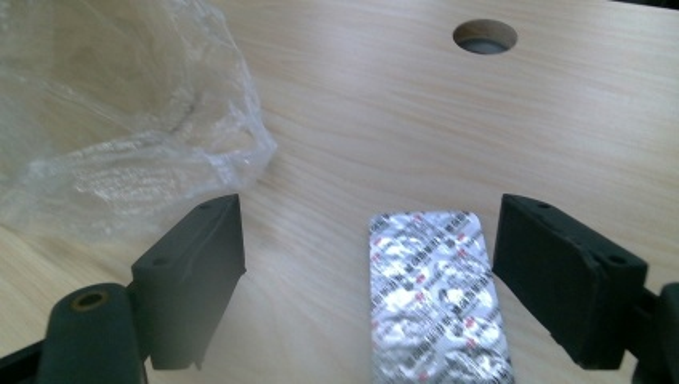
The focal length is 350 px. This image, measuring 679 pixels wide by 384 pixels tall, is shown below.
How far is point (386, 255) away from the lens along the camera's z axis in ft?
0.560

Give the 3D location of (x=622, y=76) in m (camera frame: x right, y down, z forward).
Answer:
(0.195, -0.080, 0.237)

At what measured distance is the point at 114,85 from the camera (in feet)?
0.663

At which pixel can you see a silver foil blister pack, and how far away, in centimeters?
[439, 295], 15.7 centimeters

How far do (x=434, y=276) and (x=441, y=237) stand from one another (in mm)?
21

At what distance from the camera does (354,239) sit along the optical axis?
0.190 meters

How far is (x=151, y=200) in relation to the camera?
0.535ft

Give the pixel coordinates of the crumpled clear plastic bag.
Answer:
(120,136)

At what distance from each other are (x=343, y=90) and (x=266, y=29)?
4.71 inches

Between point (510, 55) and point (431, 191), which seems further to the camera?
point (510, 55)

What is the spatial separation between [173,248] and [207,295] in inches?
0.52

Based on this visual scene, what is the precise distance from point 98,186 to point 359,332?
0.140m

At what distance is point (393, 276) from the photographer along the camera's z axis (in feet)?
0.539

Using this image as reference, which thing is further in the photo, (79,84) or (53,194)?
(79,84)

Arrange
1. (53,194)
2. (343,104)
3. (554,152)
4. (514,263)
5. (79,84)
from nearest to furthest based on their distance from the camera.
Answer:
(514,263), (53,194), (79,84), (554,152), (343,104)

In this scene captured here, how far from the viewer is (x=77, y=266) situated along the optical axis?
20.1cm

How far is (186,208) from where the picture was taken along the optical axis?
0.169 meters

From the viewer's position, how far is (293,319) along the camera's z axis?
17.0 cm

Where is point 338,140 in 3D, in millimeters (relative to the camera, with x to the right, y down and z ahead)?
(0, -35, 234)
